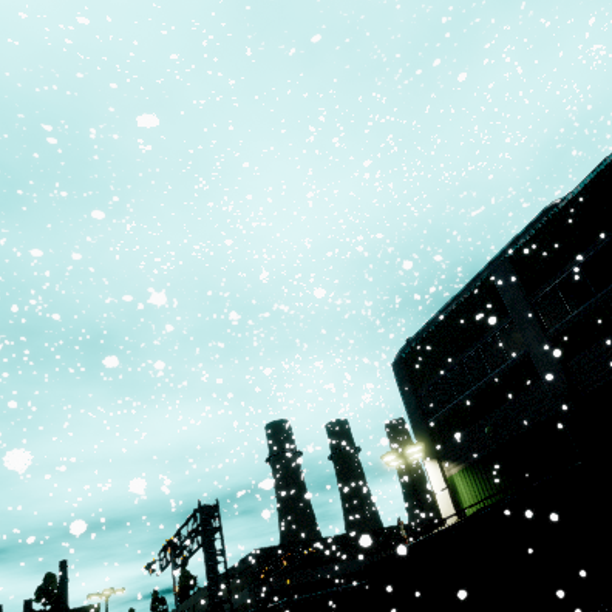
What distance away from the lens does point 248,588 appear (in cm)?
4126

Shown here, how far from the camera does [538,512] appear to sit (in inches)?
490

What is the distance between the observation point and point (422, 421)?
24101mm

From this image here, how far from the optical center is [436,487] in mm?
22569

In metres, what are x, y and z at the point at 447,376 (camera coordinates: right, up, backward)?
(7.10, -3.63, -23.48)

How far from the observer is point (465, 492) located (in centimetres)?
2116

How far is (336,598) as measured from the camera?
39.1 metres

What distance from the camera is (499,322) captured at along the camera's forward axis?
2095 cm

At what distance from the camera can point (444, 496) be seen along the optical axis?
22.0 metres

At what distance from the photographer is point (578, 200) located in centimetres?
1848

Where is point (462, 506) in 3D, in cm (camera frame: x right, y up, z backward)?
(736, -941, -2119)

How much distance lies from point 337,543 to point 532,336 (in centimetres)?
3277

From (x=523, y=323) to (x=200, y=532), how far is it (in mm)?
16107

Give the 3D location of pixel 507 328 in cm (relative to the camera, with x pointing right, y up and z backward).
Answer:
(889, -111, -2067)
